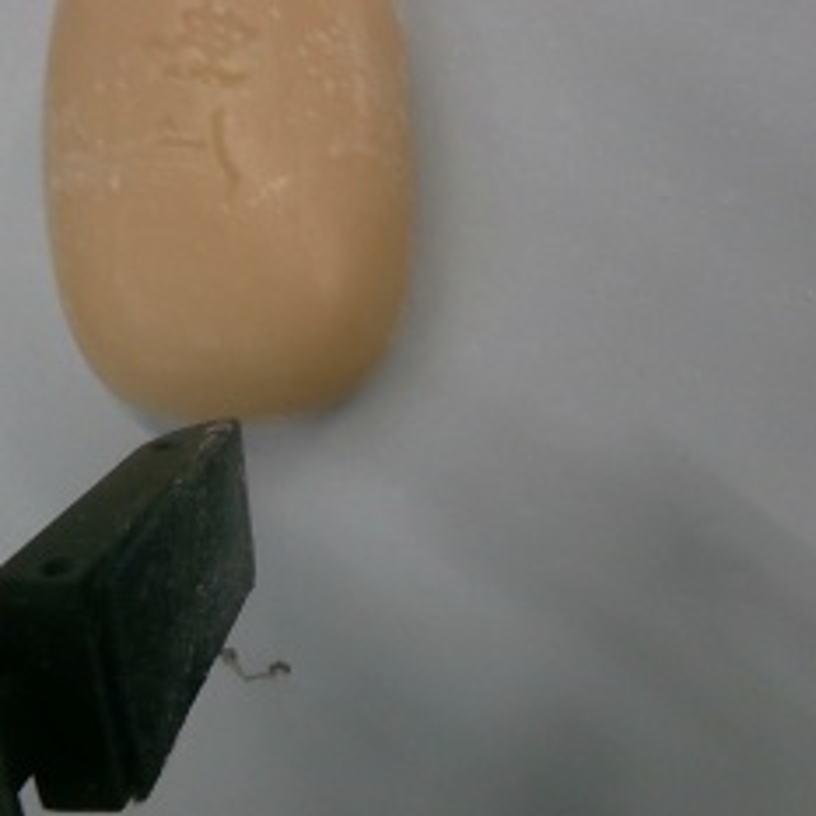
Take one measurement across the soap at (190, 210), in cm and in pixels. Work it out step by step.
Real size ≈ 5.5 cm
Edge pixels: (47, 210), (411, 210)
Apparent size = 411 − 47 = 364 px
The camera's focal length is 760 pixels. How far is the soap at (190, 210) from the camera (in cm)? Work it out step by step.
Depth = focal length × real size ÷ apparent size = 760 × 5.5 ÷ 364 = 11.5 cm
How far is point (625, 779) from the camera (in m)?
0.125
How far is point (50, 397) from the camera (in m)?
0.134
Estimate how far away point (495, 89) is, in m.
0.137
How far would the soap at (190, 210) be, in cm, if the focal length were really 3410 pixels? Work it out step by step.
Depth = focal length × real size ÷ apparent size = 3410 × 5.5 ÷ 364 = 51.5 cm
